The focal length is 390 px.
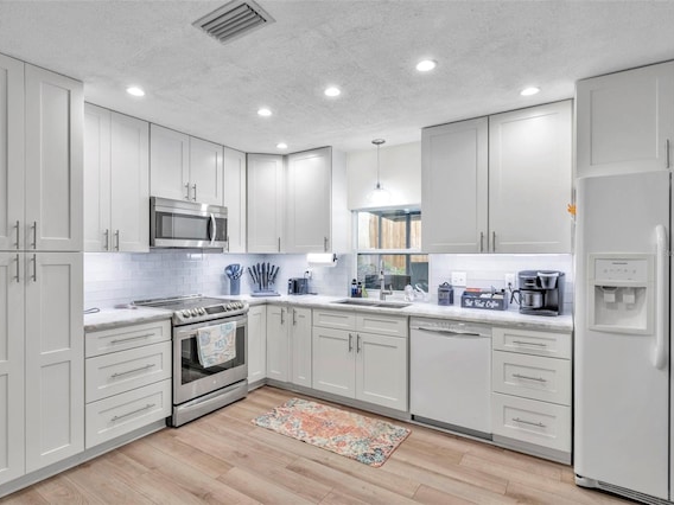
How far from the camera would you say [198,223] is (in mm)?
3616

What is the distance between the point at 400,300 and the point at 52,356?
2907mm

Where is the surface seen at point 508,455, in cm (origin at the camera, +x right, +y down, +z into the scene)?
(119, 142, 273)

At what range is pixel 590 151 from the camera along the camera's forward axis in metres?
2.53

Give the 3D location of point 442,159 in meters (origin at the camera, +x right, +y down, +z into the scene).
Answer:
(0.90, -0.80, 3.36)

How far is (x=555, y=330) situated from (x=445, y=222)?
3.88 ft

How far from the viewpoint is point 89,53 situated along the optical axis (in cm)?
213

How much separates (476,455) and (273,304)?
2.23 meters

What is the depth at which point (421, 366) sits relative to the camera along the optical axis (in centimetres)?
314

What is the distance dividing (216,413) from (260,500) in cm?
130

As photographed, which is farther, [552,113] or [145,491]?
[552,113]

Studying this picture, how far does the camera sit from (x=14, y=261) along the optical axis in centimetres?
217

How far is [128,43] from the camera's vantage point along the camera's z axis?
2.02 m

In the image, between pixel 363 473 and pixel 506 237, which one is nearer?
pixel 363 473

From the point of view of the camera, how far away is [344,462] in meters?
2.60

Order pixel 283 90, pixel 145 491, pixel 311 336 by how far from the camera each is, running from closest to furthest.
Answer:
pixel 145 491
pixel 283 90
pixel 311 336

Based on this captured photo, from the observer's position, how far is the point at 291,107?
294 cm

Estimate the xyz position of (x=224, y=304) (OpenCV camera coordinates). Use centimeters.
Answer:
(-103, 47, 350)

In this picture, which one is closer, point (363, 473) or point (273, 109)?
point (363, 473)

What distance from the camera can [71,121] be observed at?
7.99 feet

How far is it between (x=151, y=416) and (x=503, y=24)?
341 cm

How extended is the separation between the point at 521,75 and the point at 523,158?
72 cm

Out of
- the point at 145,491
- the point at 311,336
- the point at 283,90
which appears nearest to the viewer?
the point at 145,491
